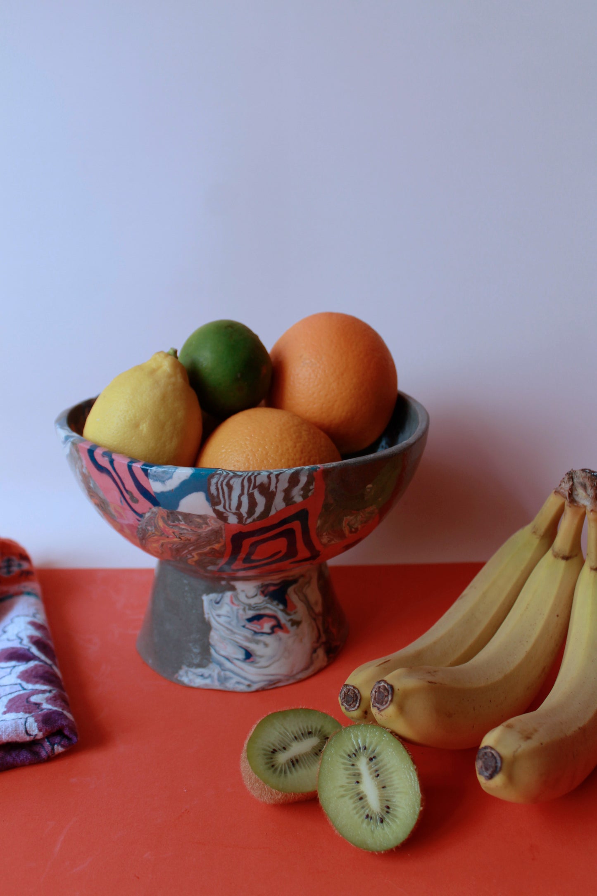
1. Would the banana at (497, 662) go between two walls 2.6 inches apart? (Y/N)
Y
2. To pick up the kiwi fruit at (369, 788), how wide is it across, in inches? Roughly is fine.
2 inches
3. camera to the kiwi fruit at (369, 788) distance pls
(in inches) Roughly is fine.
18 inches
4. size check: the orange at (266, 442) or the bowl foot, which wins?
the bowl foot
